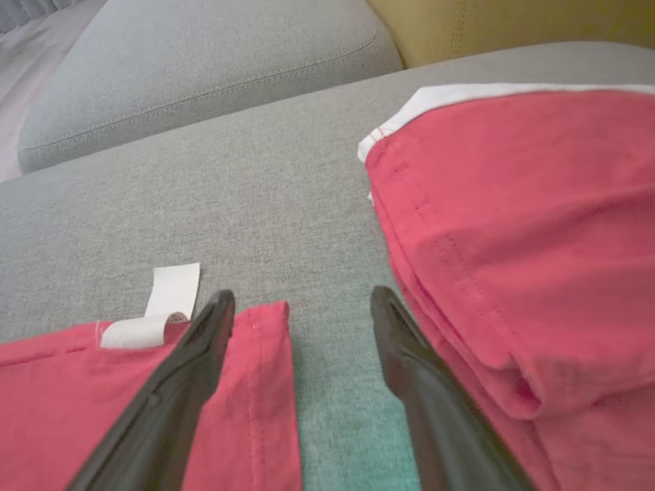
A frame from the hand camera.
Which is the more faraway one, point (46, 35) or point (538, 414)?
Point (46, 35).
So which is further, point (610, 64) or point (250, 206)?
Point (610, 64).
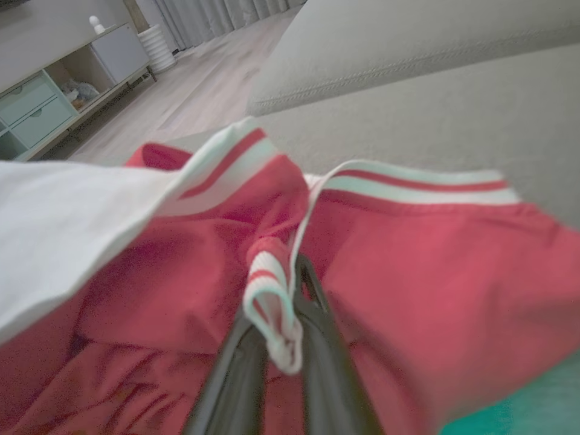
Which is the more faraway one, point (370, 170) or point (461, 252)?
Point (370, 170).
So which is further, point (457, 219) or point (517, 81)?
Point (517, 81).
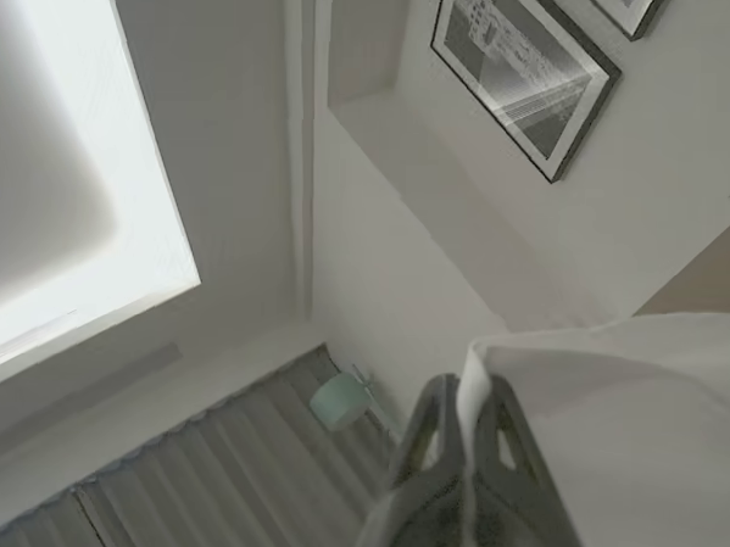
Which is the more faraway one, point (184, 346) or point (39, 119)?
Point (184, 346).
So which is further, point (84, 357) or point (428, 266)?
Point (84, 357).
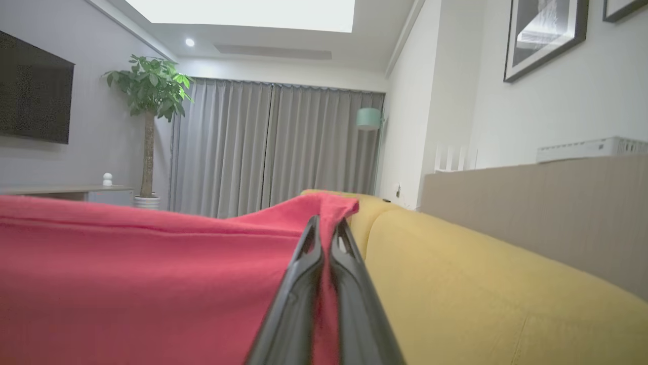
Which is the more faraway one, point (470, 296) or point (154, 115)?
Point (154, 115).
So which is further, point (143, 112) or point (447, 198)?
Point (143, 112).
